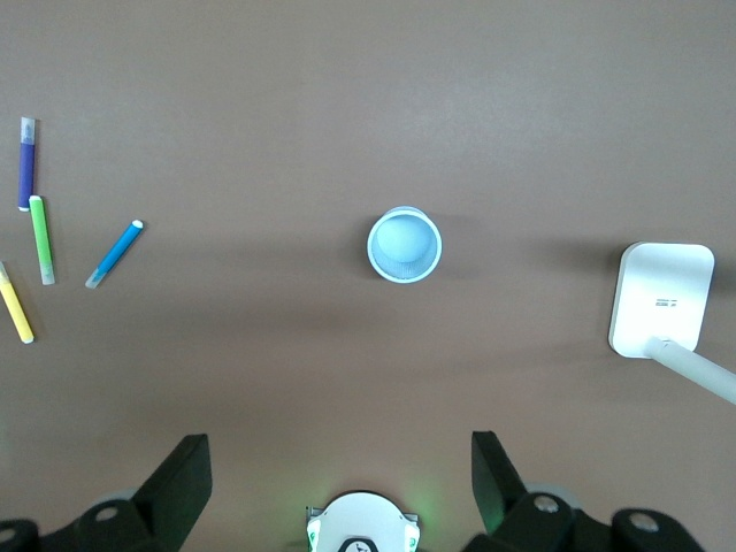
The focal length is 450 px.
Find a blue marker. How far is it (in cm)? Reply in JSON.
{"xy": [27, 123], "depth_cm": 61.8}
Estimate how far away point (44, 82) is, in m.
0.611
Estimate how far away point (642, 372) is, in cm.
66.6
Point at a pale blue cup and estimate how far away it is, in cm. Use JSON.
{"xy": [405, 240], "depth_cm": 63.1}
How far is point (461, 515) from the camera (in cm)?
74.1
